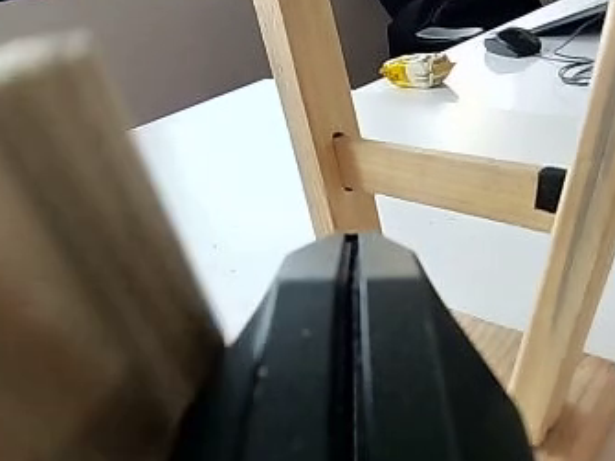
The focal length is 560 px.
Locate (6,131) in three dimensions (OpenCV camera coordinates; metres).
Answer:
(-0.039, -0.013, 0.078)

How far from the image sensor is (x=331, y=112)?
23.0 centimetres

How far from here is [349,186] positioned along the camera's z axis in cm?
24.4

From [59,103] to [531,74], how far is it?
76.4 centimetres

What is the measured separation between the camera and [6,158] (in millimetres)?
78

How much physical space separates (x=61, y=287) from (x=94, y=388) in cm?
1.5

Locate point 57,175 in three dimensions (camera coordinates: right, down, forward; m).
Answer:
(-0.034, -0.008, 0.081)

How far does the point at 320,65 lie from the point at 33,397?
6.84 inches

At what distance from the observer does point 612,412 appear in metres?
0.254

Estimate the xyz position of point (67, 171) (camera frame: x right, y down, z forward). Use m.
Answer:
(-0.033, -0.008, 0.082)

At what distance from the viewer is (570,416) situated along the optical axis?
228mm

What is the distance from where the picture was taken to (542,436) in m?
0.214

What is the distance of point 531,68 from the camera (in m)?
0.750

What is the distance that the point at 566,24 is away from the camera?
0.846 metres

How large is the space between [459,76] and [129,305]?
788 millimetres

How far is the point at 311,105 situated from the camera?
8.89 inches

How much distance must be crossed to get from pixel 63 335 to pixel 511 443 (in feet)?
0.197

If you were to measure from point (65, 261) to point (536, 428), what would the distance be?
0.191m
